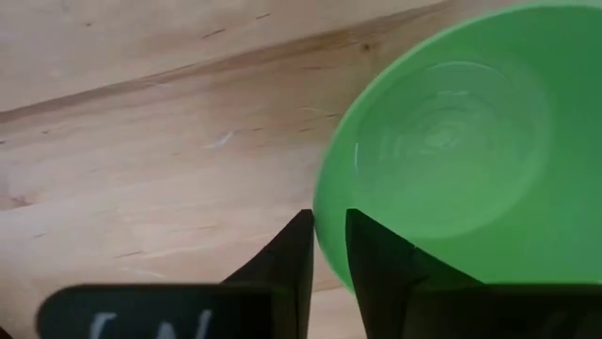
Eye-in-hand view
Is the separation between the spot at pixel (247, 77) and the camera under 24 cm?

yes

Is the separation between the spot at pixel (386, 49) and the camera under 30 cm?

yes

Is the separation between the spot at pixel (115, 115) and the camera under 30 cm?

yes

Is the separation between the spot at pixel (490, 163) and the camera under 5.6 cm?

no

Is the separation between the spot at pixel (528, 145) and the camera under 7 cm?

no

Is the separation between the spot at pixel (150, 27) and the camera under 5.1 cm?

no

